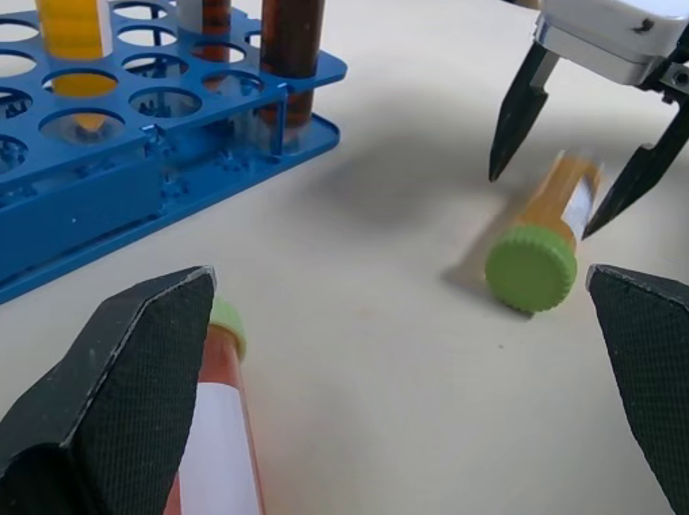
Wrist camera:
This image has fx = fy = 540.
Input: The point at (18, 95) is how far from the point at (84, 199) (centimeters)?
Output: Around 5.7 cm
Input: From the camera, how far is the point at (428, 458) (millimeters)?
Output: Around 165 mm
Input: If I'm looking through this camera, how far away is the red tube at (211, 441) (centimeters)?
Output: Around 13.5 cm
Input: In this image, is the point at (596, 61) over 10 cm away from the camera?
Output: Yes
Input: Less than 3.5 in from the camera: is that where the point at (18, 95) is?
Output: No
